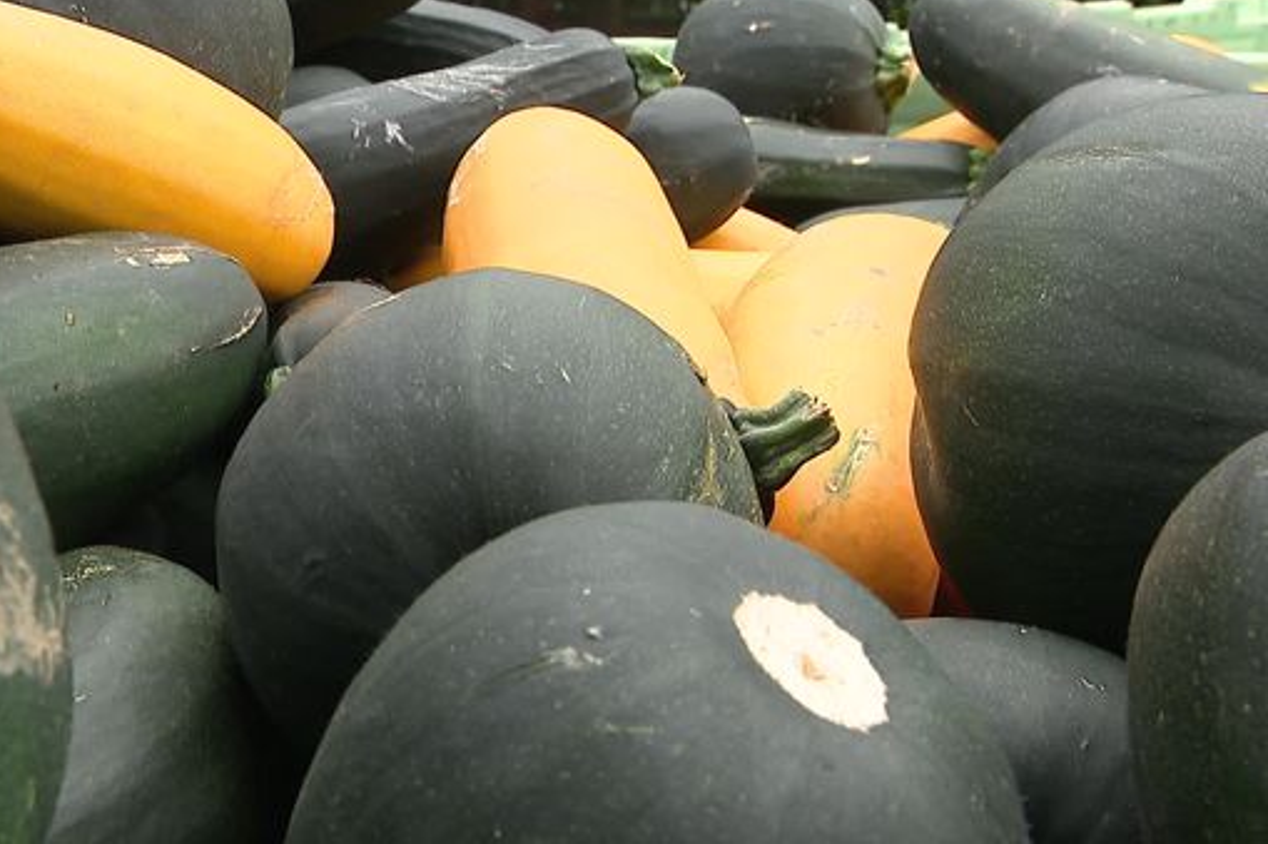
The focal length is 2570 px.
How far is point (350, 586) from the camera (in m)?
0.69
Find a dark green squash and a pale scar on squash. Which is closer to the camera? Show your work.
Dark green squash: at (452, 459), depth ≈ 68.3 cm
Pale scar on squash: at (813, 661), depth ≈ 58.6 cm
Depths: 58.6 < 68.3
Answer: pale scar on squash
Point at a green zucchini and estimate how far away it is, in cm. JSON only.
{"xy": [437, 130], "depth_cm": 107.1}
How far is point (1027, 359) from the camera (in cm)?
74.9
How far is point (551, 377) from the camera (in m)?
0.70
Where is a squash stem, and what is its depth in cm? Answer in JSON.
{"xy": [783, 436], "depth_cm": 78.3}
